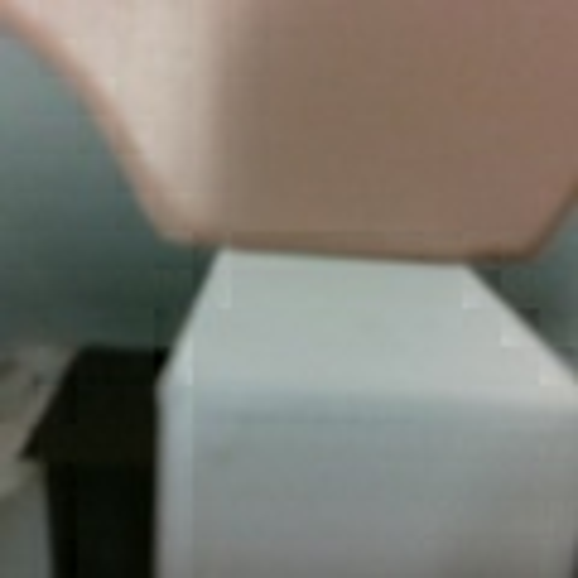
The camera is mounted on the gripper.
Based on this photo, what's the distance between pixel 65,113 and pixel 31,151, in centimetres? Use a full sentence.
The distance of pixel 65,113 from pixel 31,151 is about 0.8 cm.

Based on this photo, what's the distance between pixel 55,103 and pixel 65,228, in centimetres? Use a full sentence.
The distance of pixel 55,103 from pixel 65,228 is about 1.9 cm.

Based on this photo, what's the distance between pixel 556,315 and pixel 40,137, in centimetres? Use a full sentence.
The distance of pixel 556,315 from pixel 40,137 is about 8.5 cm.

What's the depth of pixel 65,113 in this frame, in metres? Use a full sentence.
The depth of pixel 65,113 is 0.113 m.

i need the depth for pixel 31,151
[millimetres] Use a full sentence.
Pixel 31,151 has a depth from the camera of 114 mm.

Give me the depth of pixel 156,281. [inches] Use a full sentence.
Measured from the camera, pixel 156,281 is 4.7 in away.

